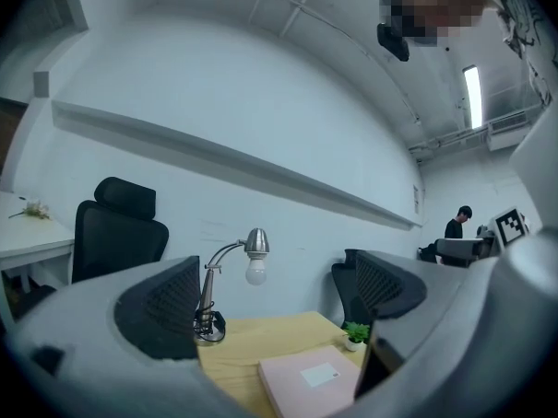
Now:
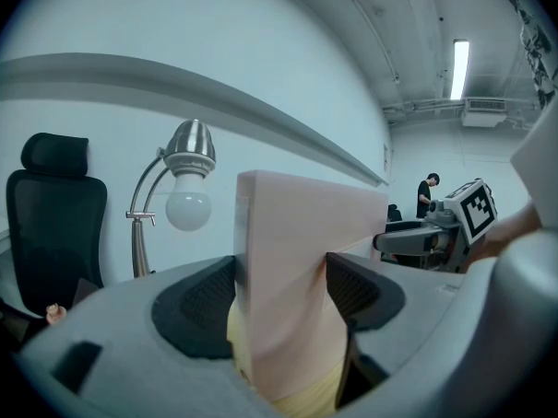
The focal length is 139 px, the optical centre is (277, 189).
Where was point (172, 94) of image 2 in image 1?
[224, 163]
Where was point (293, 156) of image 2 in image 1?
[321, 211]
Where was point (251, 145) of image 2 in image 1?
[285, 204]
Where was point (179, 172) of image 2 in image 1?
[253, 258]
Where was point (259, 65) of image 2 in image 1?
[291, 140]
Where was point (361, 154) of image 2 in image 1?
[388, 202]
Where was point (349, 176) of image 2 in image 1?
[377, 224]
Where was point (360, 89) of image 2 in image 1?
[383, 137]
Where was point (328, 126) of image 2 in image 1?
[353, 183]
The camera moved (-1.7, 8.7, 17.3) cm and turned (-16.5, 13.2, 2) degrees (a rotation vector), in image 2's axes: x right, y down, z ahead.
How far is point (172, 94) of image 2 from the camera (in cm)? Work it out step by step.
Same point in image 1: (224, 163)
Lens distortion: too large to triangulate
Estimated depth ~ 48.8 cm
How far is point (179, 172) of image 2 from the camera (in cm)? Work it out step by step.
Same point in image 1: (253, 258)
Lens distortion: too large to triangulate
Estimated depth ~ 12.4 cm
